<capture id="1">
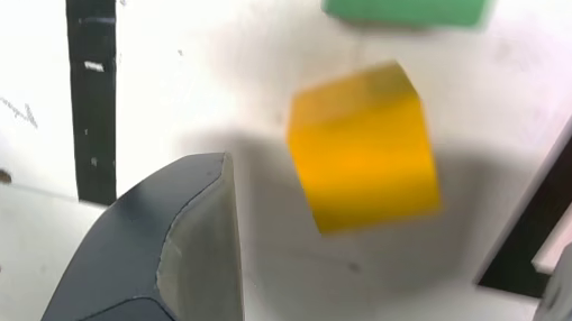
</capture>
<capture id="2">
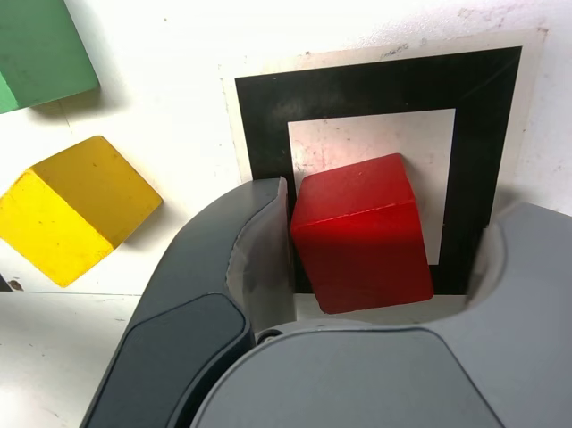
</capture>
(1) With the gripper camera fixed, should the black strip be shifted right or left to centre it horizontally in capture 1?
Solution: Right.
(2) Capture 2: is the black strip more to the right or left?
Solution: Right.
